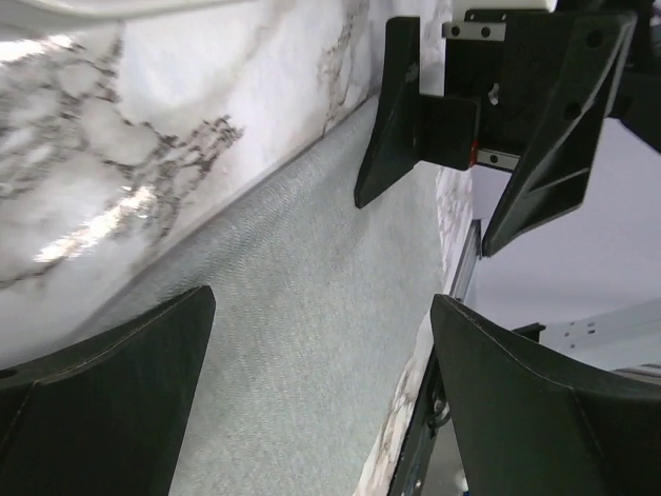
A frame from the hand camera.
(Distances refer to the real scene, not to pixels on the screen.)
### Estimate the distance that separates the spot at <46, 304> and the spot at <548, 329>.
55.7 centimetres

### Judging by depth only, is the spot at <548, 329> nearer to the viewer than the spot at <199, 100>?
no

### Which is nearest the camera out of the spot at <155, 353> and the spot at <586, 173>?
the spot at <155, 353>

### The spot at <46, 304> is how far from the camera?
10.5 centimetres

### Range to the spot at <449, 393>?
12.4 centimetres

